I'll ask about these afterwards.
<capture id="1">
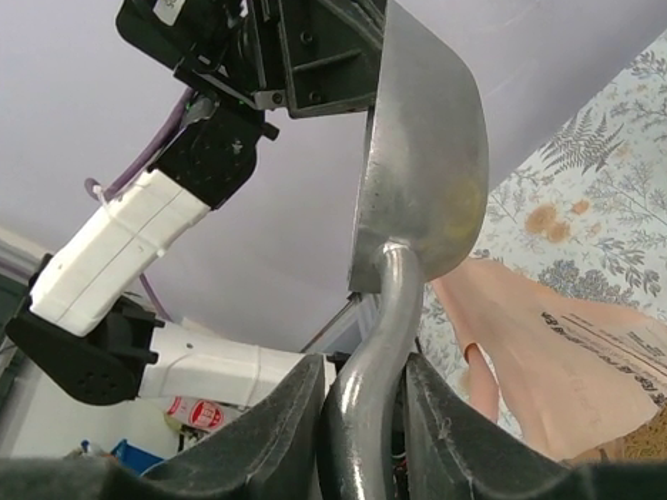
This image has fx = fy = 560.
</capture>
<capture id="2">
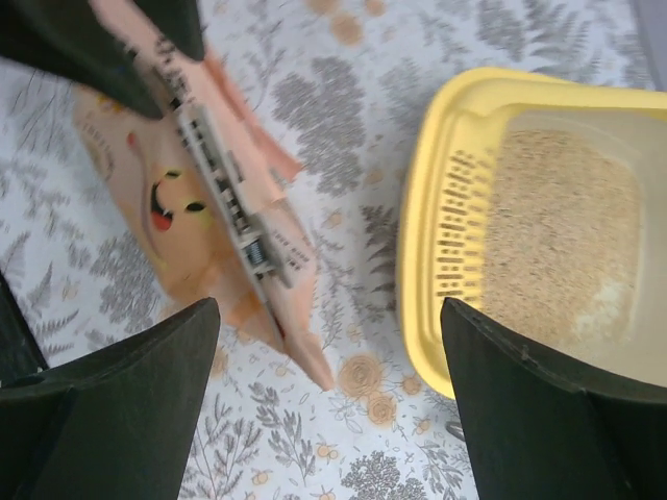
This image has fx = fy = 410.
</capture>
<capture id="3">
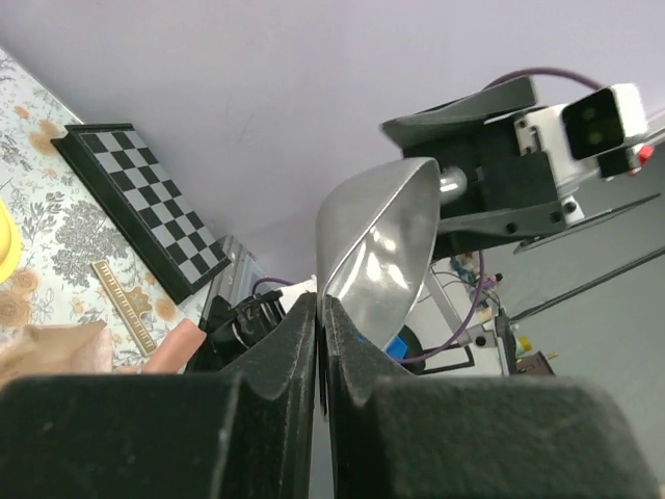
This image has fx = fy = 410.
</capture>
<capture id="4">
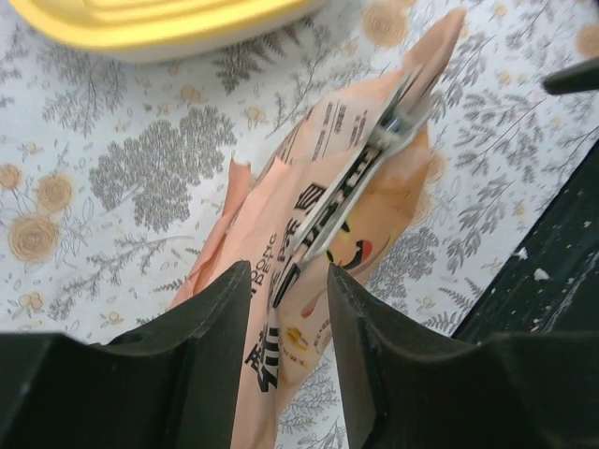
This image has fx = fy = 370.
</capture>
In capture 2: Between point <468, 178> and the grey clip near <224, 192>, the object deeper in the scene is point <468, 178>.
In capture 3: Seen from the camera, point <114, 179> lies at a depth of 0.634 metres.
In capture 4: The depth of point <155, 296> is 0.310 metres.
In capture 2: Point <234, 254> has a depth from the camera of 0.269 metres.
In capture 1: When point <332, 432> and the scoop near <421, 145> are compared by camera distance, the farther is the scoop near <421, 145>.
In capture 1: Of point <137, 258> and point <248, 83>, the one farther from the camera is point <137, 258>.
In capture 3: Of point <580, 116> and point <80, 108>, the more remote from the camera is point <80, 108>.
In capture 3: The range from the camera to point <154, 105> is 0.731 metres.
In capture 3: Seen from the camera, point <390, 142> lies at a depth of 0.787 metres.
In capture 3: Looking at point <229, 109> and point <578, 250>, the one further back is point <578, 250>.
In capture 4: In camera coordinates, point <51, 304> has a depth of 0.301 metres.
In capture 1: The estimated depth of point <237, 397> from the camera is 0.592 metres.
